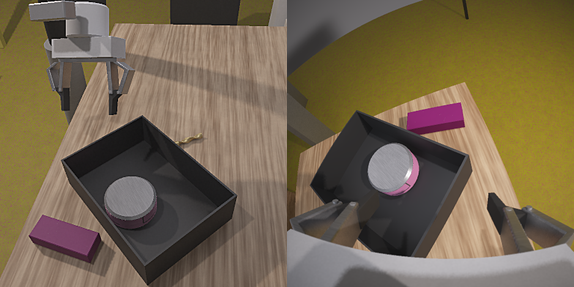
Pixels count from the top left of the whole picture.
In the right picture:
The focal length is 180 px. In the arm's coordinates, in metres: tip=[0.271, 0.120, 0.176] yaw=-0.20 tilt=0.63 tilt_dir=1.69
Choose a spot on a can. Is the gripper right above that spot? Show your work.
Can: pixel (393, 169)
Where the gripper would land if lowered straight down: (456, 213)
Offset right in the picture ≈ -0.092 m
Offset up in the picture ≈ 0.062 m
Picture right, in the arm's axes = (cos(yaw), sin(yaw)) = (cos(-0.20), sin(-0.20)) = (0.980, -0.199)
Picture up, in the arm's axes = (-sin(yaw), cos(yaw)) = (0.199, 0.980)
Move = offset right · picture right + offset up · picture up = -0.092 · (0.980, -0.199) + 0.062 · (0.199, 0.980) = (-0.078, 0.079) m
Goal = tip + move = (0.271, 0.120) + (-0.078, 0.079) = (0.193, 0.199) m
Distance to move = √((-0.078)² + 0.079²) = 0.111 m
Lined up (within 0.02 m)? 0.111 ≥ 0.02, so no
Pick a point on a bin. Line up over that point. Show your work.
Bin: pixel (405, 208)
Where the gripper would land if lowered straight down: (456, 213)
Offset right in the picture ≈ -0.082 m
Offset up in the picture ≈ 0.006 m
Picture right, in the arm's axes = (cos(yaw), sin(yaw)) = (cos(-0.20), sin(-0.20)) = (0.980, -0.199)
Picture up, in the arm's axes = (-sin(yaw), cos(yaw)) = (0.199, 0.980)
Move = offset right · picture right + offset up · picture up = -0.082 · (0.980, -0.199) + 0.006 · (0.199, 0.980) = (-0.079, 0.022) m
Goal = tip + move = (0.271, 0.120) + (-0.079, 0.022) = (0.192, 0.142) m
Distance to move = √((-0.079)² + 0.022²) = 0.082 m
Already lined up (within 0.02 m)? 0.082 ≥ 0.02, so no
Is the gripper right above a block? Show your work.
Block: pixel (436, 119)
Where the gripper would land if lowered straight down: (456, 213)
Offset right in the picture ≈ -0.030 m
Offset up in the picture ≈ 0.155 m
Picture right, in the arm's axes = (cos(yaw), sin(yaw)) = (cos(-0.20), sin(-0.20)) = (0.980, -0.199)
Picture up, in the arm's axes = (-sin(yaw), cos(yaw)) = (0.199, 0.980)
Move = offset right · picture right + offset up · picture up = -0.030 · (0.980, -0.199) + 0.155 · (0.199, 0.980) = (0.001, 0.158) m
Goal = tip + move = (0.271, 0.120) + (0.001, 0.158) = (0.272, 0.278) m
Distance to move = √(0.001² + 0.158²) = 0.158 m
Lined up (within 0.02 m)? 0.158 ≥ 0.02, so no
